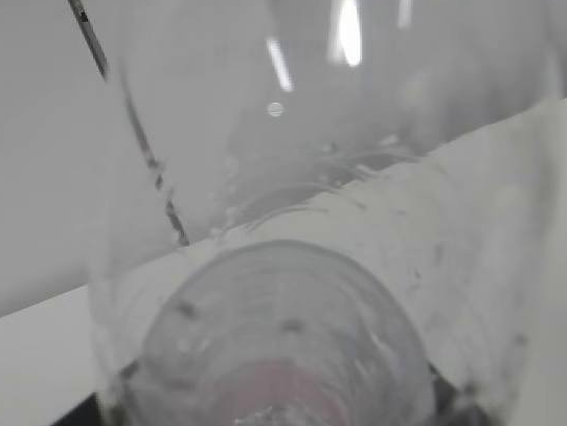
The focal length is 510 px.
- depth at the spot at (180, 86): 0.348 meters
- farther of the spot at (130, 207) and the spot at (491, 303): the spot at (130, 207)
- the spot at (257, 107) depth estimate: 0.360 meters
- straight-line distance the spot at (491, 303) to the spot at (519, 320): 0.017 meters
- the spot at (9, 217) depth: 0.369 meters
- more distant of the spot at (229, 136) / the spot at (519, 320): the spot at (229, 136)
